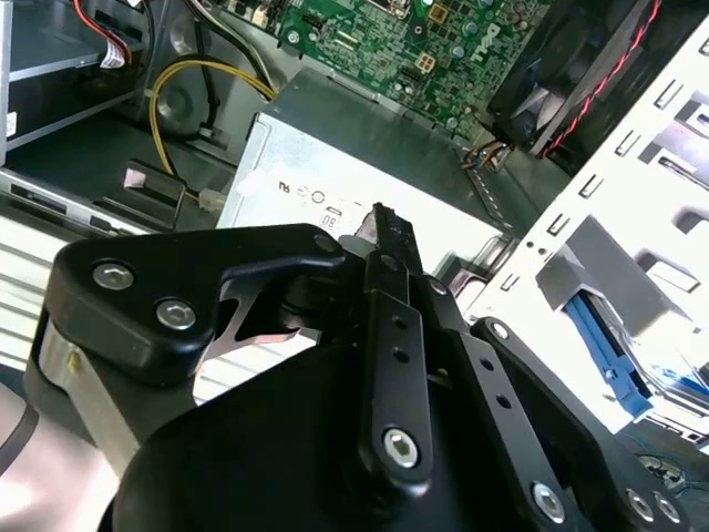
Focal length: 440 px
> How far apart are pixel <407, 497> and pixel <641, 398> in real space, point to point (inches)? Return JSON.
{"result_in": 11}
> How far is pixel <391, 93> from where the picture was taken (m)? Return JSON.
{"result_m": 0.32}
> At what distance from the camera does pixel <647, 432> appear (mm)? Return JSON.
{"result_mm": 1745}
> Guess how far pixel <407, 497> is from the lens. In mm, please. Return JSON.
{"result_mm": 61}
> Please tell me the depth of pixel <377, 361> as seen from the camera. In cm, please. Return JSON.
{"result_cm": 8}
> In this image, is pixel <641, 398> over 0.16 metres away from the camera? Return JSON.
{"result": true}
